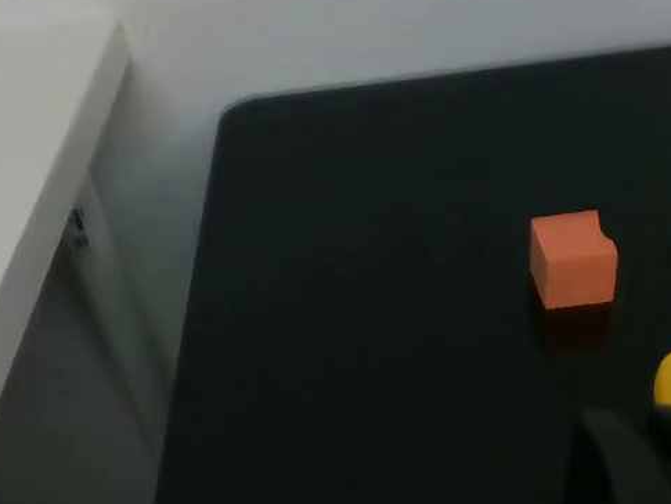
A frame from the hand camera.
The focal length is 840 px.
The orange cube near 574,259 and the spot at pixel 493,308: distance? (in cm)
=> 5.1 cm
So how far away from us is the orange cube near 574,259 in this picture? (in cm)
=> 44.0 cm
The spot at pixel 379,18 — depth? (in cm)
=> 64.2 cm
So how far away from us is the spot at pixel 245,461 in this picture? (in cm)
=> 40.0 cm
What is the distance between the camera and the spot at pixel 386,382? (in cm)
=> 42.7 cm
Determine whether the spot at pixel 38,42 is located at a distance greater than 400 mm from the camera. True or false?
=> True
